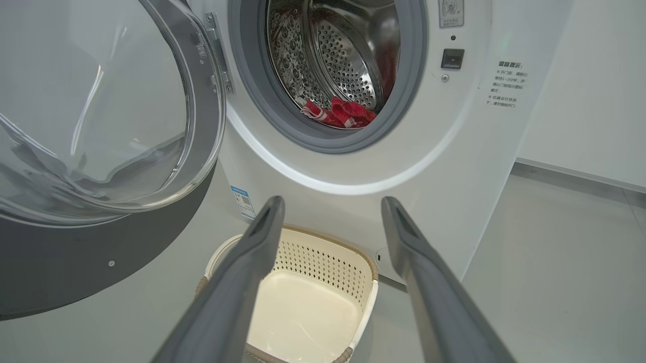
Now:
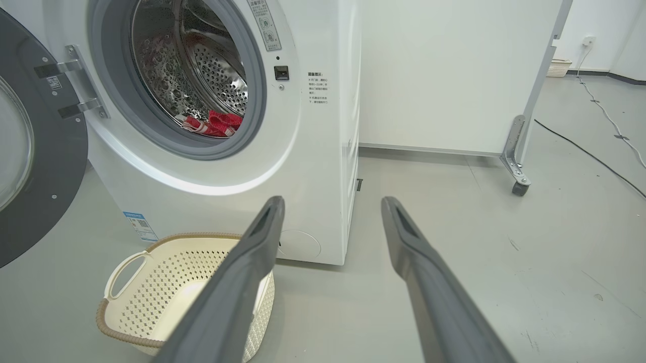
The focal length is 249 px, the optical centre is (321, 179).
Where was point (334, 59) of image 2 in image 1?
[550, 45]
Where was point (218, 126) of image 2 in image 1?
[339, 115]
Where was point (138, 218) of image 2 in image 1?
[243, 194]
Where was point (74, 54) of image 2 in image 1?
[212, 23]
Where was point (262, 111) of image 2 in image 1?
[408, 105]
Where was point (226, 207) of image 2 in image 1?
[331, 206]
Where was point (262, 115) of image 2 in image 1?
[405, 109]
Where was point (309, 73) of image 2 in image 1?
[500, 63]
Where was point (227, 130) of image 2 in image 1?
[347, 121]
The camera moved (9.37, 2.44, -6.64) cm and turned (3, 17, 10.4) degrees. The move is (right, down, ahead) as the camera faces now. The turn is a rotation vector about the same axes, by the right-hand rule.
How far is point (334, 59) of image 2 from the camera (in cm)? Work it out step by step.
Match in image 1: (550, 45)
Lens distortion: too large to triangulate
Depth by eye ≈ 33.4 cm
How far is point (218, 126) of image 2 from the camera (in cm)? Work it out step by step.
Match in image 1: (339, 115)
Lens distortion: small
Without the rotation = (339, 115) rotated by (-3, -17, -10.4) degrees = (254, 132)
Shift in x = 254 - 218 = 36 px
Pixels from centre = 254 - 321 = -67 px
Depth = (focal length × move right - pixels from centre × move ahead) / shift = (249 × 9.37 - (-67) × (-6.64)) / 36 = (2333.13 - 444.88) / 36 = 1888.25 / 36 = 52.5 cm
